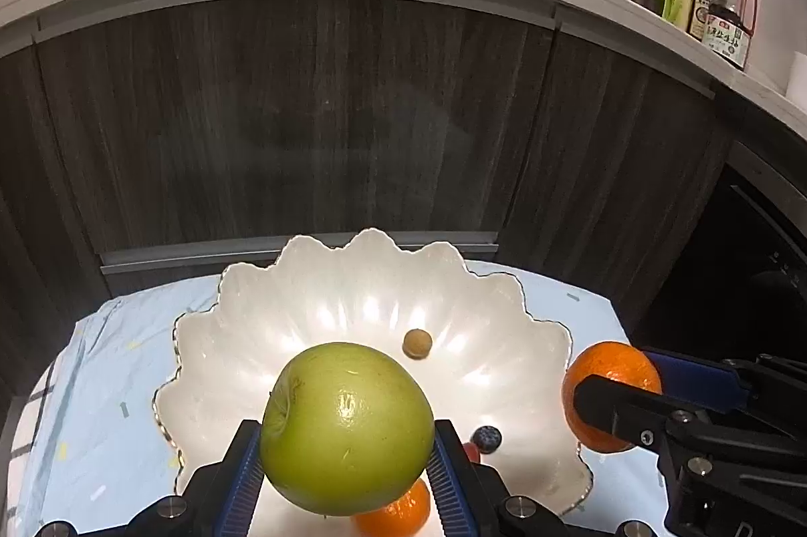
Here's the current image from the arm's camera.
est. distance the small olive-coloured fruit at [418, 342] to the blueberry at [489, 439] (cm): 9.6
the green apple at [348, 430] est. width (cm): 4.3
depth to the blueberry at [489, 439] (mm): 271
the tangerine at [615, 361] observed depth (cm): 13.3
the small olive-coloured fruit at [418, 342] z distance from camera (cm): 32.6
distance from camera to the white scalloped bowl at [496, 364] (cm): 31.6
